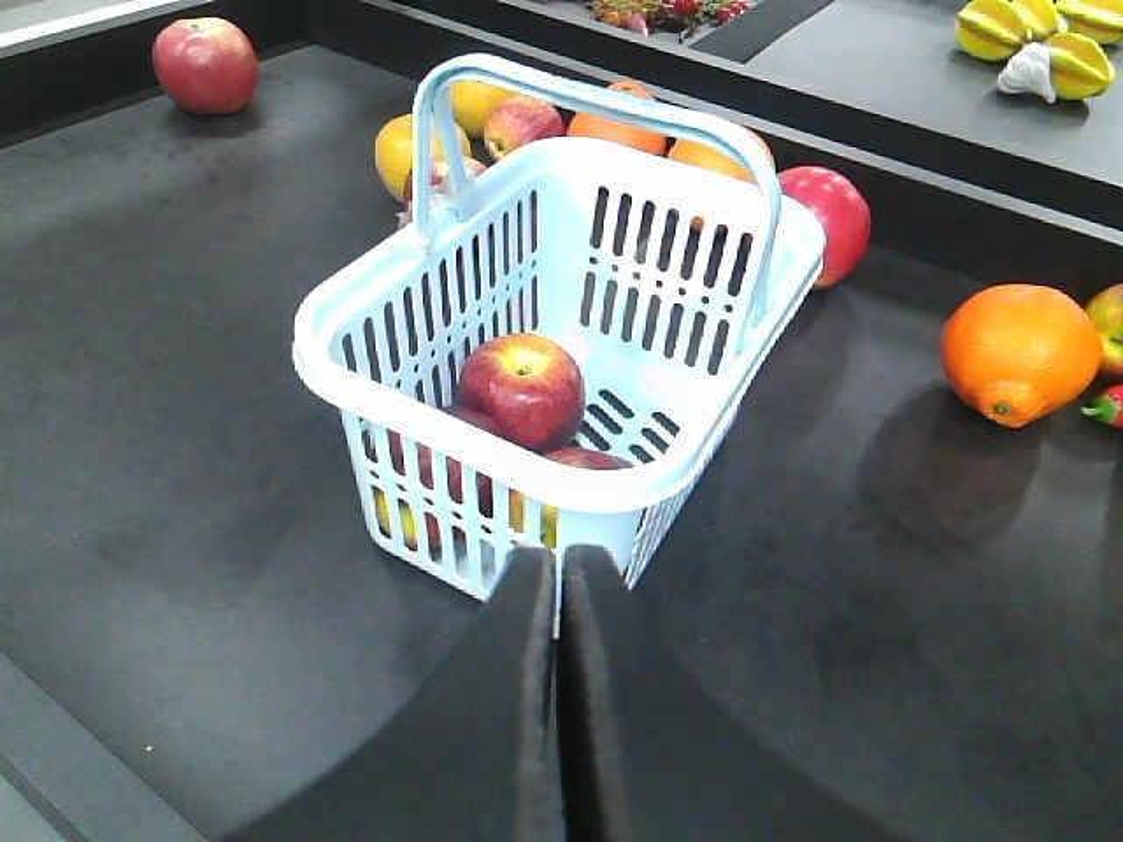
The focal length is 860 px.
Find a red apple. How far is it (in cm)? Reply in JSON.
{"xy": [820, 188], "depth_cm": 66.4}
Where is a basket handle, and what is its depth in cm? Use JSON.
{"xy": [664, 118], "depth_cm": 36.2}
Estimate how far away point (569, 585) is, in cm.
10.2
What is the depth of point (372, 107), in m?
0.923
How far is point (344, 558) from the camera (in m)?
0.478
